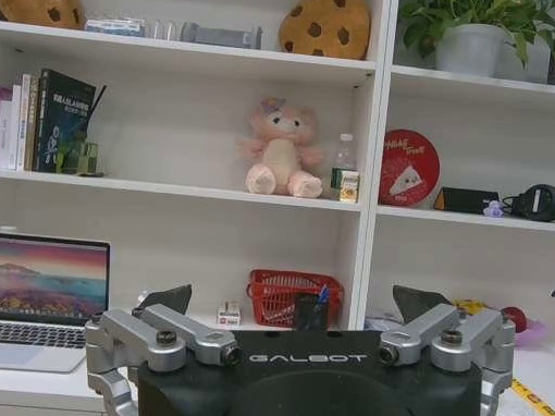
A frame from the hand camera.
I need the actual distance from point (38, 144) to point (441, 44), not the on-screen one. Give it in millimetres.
About 1052 millimetres, straight-line.
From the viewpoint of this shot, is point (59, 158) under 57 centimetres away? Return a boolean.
False
